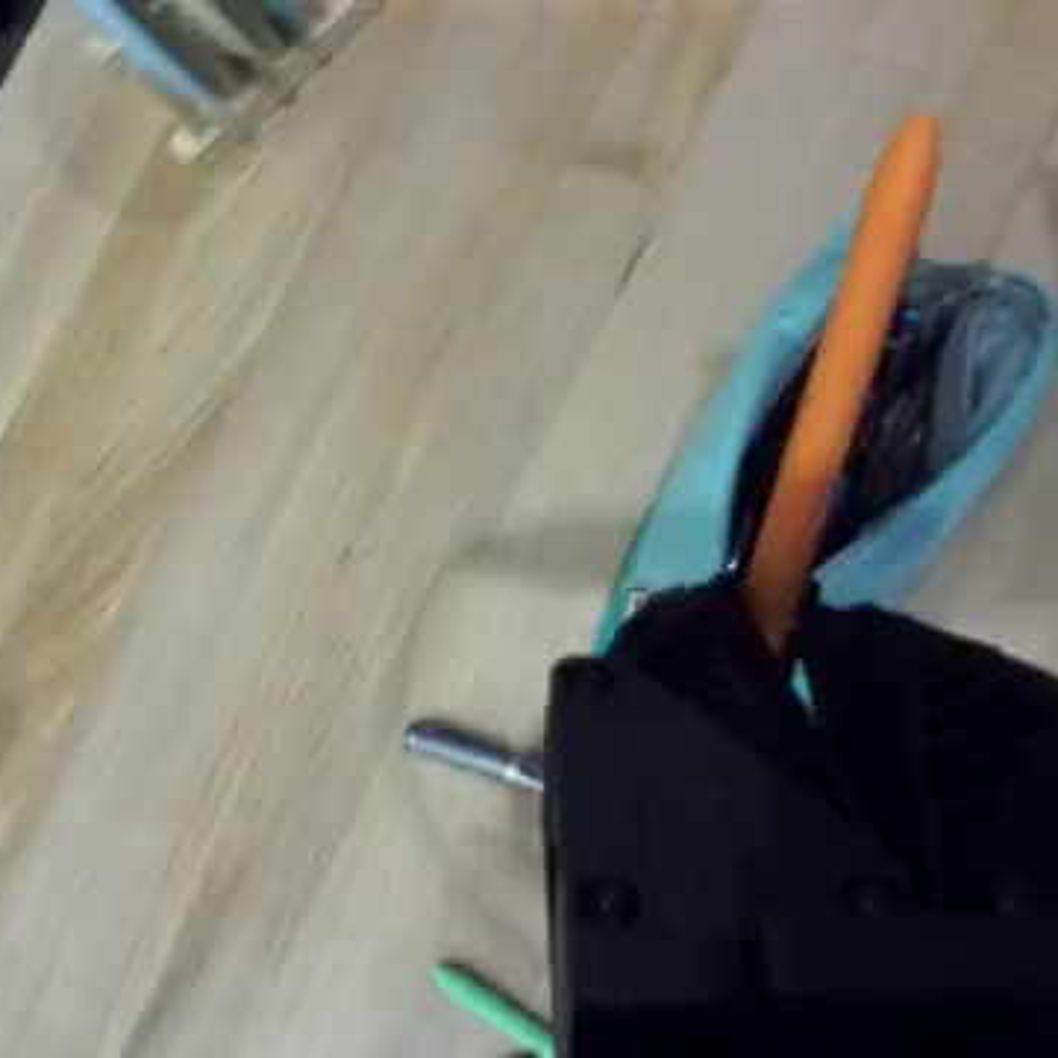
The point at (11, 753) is 0 centimetres above the table.
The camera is 45 centimetres above the table.
